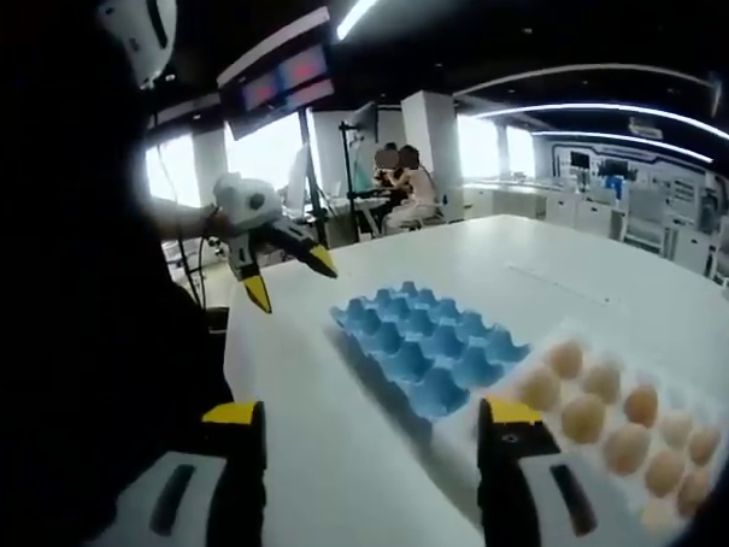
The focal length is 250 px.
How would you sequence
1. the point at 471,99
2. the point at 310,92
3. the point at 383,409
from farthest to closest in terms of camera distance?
the point at 471,99 > the point at 310,92 > the point at 383,409

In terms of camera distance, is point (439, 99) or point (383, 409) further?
point (439, 99)

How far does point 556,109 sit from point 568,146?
894 mm

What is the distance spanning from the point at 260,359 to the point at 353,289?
9.20 inches

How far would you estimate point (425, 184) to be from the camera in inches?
91.37

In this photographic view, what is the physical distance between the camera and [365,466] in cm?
16.1

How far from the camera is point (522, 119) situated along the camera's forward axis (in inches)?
160.16

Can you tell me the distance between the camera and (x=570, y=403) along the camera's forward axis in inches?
5.03

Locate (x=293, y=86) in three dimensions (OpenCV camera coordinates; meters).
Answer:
(-0.244, -0.636, 0.660)

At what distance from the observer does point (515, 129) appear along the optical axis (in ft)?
13.766

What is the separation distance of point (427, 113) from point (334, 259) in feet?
13.225

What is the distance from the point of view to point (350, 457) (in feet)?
0.564

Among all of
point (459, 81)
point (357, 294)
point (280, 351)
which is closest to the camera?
point (280, 351)

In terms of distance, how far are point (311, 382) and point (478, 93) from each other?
204.96 inches

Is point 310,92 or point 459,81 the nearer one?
point 310,92

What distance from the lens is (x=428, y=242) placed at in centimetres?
73.8

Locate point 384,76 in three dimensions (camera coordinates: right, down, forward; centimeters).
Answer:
(30.1, -320.0, 317.8)

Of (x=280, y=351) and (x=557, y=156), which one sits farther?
(x=557, y=156)

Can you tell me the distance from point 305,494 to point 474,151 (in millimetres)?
5219

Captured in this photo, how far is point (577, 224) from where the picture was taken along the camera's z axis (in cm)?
188.9

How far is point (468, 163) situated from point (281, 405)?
16.230 feet

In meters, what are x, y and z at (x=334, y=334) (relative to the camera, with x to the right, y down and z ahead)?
(-0.044, 0.087, 0.355)

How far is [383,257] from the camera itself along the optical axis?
0.660 metres
